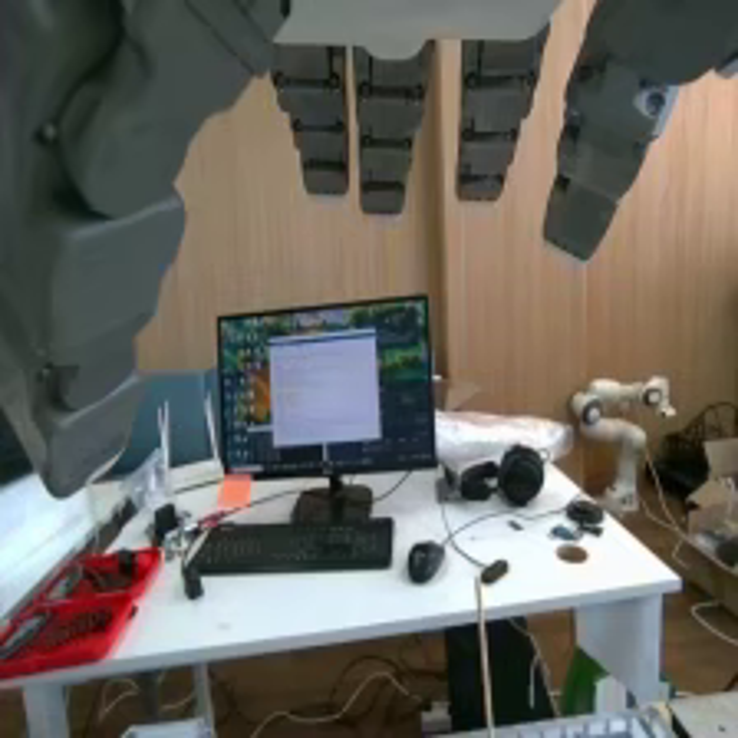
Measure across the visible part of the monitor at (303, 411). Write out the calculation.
Real span ≈ 53.7 cm
Edge pixels: (223, 415), (434, 405)
Apparent span = sqrt((434 - 223)^2 + (415 - 405)^2) = 211 px
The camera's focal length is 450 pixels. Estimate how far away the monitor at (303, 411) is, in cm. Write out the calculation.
Depth = focal length * real span / apparent span = 450 * 53.7 / 211 = 114.5 cm
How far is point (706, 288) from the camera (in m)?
2.823
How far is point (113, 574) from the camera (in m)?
0.956
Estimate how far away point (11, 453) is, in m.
1.083
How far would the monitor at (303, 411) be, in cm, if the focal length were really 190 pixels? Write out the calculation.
Depth = focal length * real span / apparent span = 190 * 53.7 / 211 = 48.4 cm
